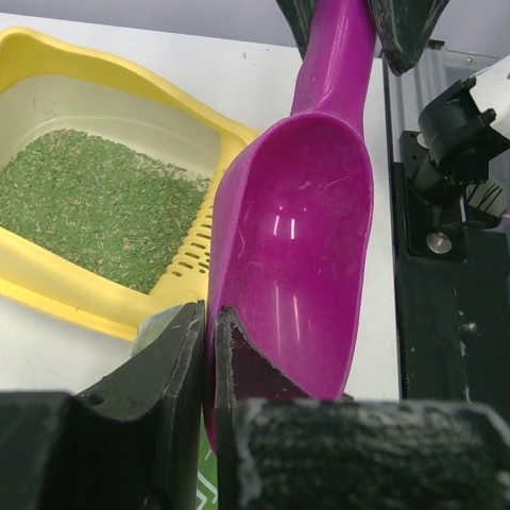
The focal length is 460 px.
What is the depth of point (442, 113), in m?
0.48
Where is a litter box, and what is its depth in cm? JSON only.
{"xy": [41, 85], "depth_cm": 54.1}
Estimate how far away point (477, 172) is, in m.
0.49
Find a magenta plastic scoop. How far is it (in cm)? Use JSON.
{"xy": [292, 206], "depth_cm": 18.9}
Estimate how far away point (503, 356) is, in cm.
49.7
